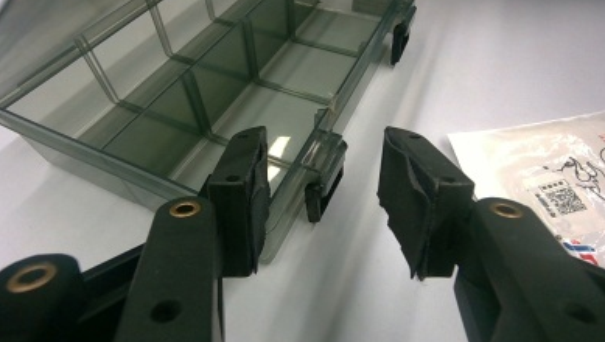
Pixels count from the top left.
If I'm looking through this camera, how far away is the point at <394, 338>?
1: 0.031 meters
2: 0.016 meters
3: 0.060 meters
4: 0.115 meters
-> 4: 0.115 meters
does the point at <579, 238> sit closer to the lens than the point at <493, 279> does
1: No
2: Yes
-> 1: No
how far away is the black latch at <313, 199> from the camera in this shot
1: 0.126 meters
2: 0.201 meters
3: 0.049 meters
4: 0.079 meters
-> 1: 0.126 meters
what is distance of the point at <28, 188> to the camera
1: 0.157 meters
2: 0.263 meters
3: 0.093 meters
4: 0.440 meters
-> 1: 0.157 meters
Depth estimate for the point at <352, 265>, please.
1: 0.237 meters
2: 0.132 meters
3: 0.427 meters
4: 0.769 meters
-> 2: 0.132 meters
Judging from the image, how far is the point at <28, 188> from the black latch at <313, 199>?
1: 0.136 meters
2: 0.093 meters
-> 1: 0.136 meters
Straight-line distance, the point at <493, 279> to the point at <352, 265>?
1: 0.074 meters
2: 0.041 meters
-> 1: 0.074 meters
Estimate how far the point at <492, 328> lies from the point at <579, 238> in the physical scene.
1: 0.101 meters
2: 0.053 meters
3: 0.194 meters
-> 1: 0.101 meters
